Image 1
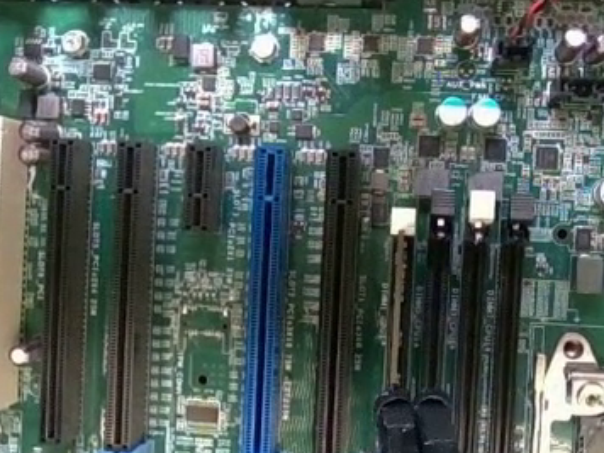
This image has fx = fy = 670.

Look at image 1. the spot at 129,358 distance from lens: 0.196 m
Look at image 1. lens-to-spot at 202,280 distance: 0.201 m
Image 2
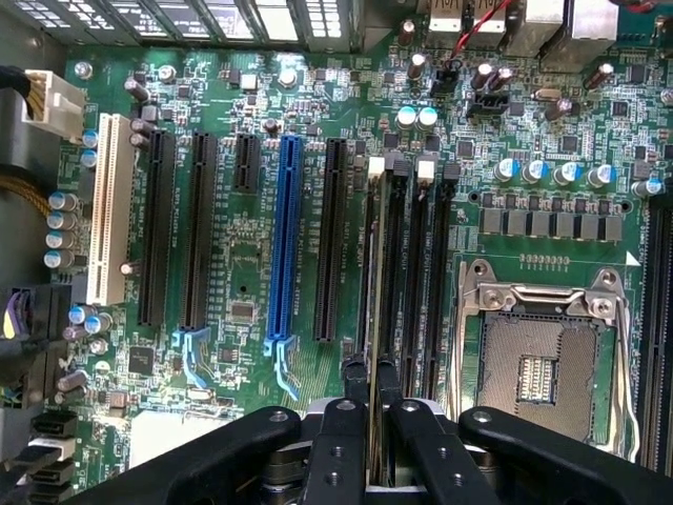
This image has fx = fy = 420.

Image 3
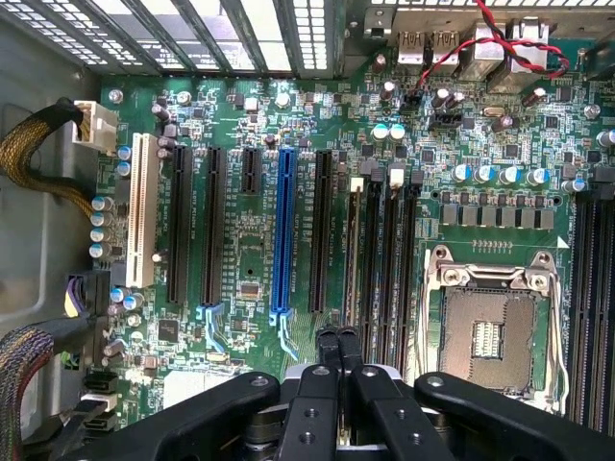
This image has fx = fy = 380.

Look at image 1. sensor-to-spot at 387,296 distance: 0.191 m
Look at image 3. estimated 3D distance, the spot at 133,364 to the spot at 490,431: 0.202 m
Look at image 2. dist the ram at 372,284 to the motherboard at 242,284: 0.060 m
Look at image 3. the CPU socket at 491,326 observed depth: 0.208 m
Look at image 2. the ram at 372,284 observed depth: 0.186 m
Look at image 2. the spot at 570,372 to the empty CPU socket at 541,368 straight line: 0.013 m
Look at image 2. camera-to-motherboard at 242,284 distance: 0.192 m
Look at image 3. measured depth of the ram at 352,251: 0.211 m
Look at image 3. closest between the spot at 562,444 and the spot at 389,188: the spot at 562,444
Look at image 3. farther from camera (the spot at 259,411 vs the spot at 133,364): the spot at 133,364
